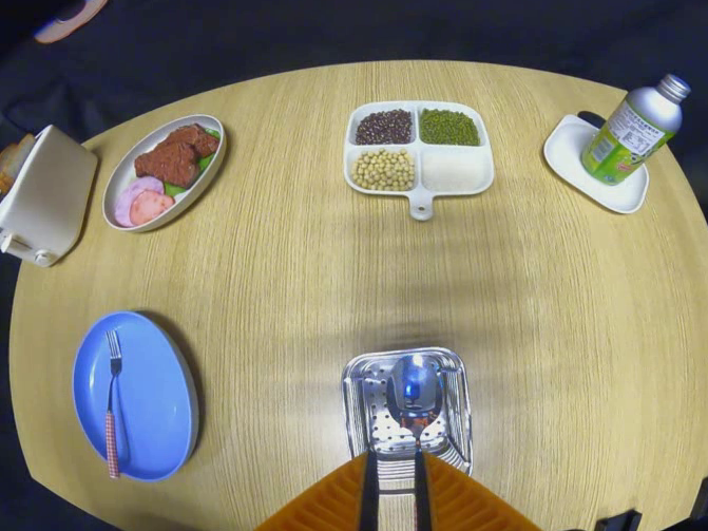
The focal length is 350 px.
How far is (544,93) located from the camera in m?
0.38

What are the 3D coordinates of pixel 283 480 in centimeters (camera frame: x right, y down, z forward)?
(-7.2, 21.7, 25.0)

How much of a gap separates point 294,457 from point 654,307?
0.39 m

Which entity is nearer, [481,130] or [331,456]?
[331,456]

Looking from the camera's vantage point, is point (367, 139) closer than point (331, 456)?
No

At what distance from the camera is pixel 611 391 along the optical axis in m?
0.23

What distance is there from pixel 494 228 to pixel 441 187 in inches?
2.68

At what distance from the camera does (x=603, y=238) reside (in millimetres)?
287

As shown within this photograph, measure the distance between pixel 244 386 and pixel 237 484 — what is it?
114 millimetres

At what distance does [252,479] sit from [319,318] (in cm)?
19.0

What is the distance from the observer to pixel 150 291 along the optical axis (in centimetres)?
35.1

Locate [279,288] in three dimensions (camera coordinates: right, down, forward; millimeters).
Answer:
(-71, 23, 321)

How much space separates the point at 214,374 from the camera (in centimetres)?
30.0

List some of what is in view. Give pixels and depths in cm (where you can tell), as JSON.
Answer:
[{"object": "blue plate", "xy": [150, 420], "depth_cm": 28.6}, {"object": "spoon", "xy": [415, 383]}, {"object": "small white dish", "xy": [572, 152], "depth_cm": 32.5}, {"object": "white toaster", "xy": [41, 194]}, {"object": "bottle", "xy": [632, 132], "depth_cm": 21.7}, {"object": "perforated metal cutlery holder", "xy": [358, 395]}]

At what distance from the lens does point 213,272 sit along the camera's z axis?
0.34 meters

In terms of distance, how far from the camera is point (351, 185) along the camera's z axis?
0.33 metres

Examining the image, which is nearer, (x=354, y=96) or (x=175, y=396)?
(x=175, y=396)

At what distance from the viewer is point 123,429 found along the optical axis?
287 mm
